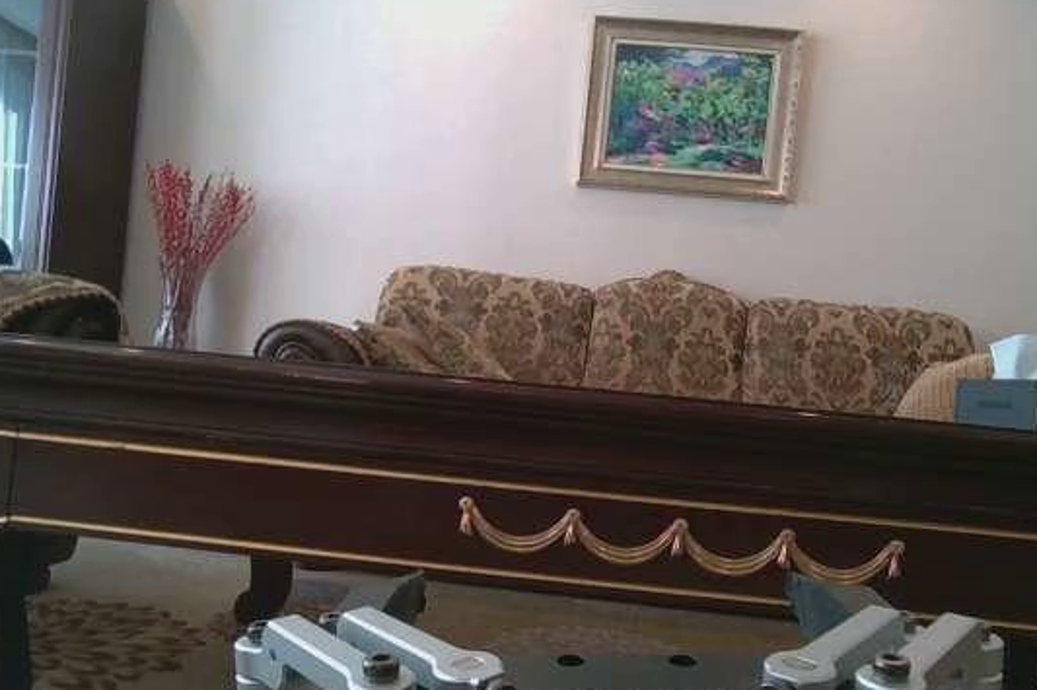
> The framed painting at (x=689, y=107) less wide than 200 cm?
Yes.
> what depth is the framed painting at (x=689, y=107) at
Approximately 111.8 in.
